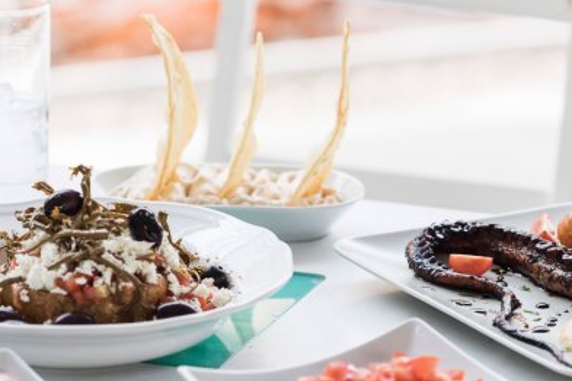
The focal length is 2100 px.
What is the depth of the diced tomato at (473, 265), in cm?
153.7
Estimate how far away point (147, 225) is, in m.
1.379
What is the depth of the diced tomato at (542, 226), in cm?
161.5
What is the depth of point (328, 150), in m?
1.649
